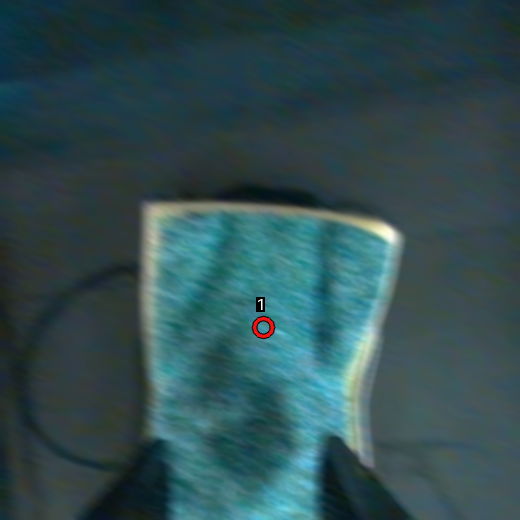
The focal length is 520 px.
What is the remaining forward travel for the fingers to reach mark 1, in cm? 2.5 cm
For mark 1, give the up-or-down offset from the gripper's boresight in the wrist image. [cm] up: 1.5 cm
